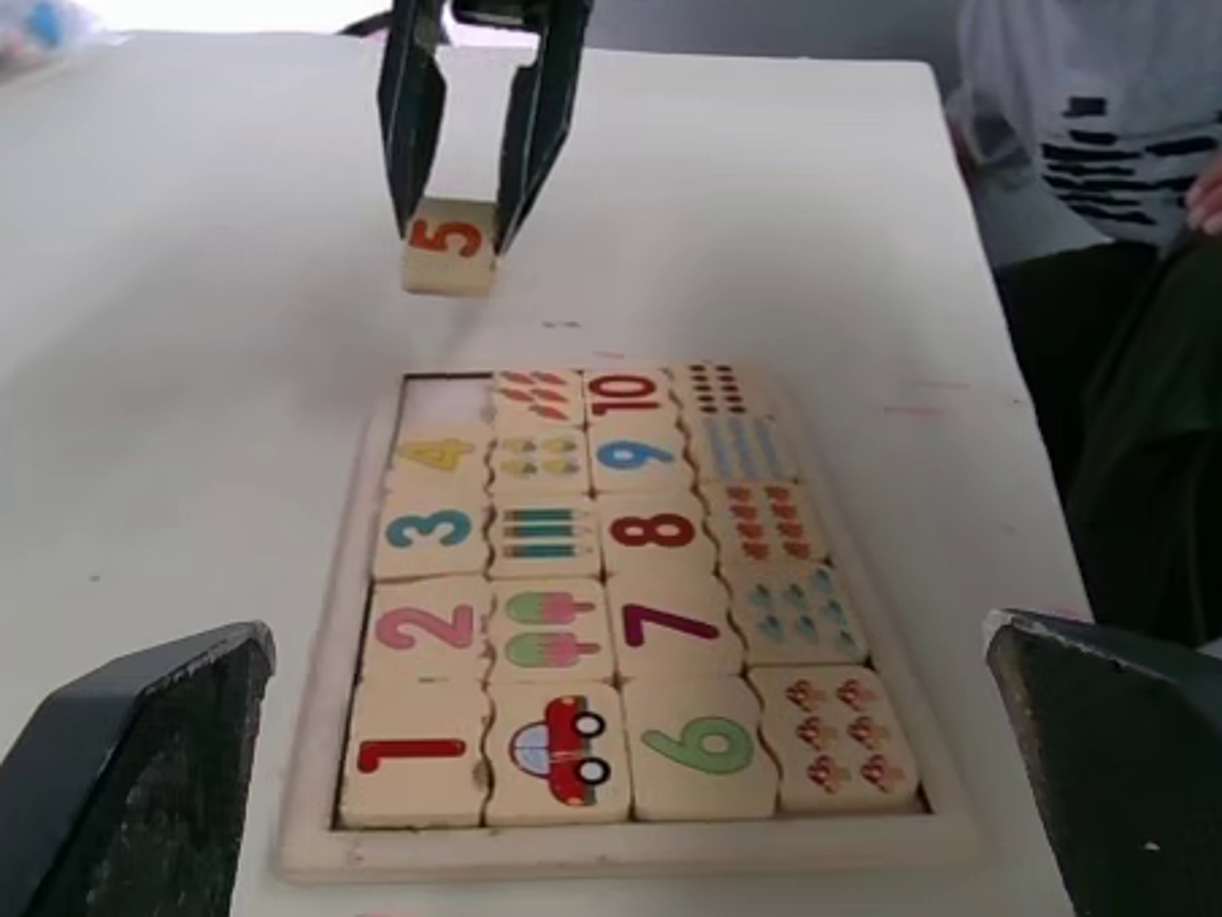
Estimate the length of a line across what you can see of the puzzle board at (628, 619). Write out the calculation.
Physical size ≈ 13.1 cm
Edge pixels: (321, 629), (883, 612)
Size in pixels = √((883 - 321)² + (629 - 612)²) = 562 px
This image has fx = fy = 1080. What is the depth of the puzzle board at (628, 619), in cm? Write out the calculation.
Distance = focal length · physical size / size in pixels = 1080 · 13.1 / 562 = 25.2 cm
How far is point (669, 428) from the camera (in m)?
0.32
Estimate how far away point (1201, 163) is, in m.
0.86
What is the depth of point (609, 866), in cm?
19.6
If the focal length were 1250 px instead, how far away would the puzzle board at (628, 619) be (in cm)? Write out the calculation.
Distance = focal length · physical size / size in pixels = 1250 · 13.1 / 562 = 29.1 cm
